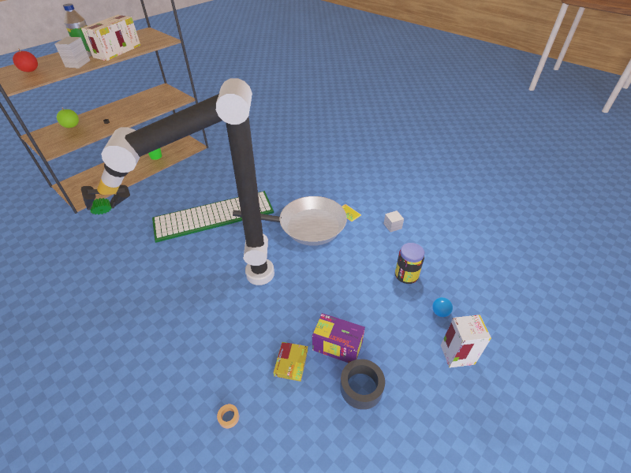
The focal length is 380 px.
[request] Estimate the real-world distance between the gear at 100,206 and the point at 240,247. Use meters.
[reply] Roughly 0.47m.
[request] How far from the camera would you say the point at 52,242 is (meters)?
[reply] Roughly 1.36m.
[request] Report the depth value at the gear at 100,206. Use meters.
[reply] Roughly 1.00m.
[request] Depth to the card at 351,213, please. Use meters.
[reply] Roughly 1.46m.
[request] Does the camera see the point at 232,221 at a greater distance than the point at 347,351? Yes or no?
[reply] Yes.
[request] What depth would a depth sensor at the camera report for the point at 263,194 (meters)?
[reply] Roughly 1.51m.
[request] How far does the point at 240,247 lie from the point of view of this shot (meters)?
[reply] Roughly 1.34m.
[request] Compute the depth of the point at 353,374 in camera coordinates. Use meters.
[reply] Roughly 1.01m.
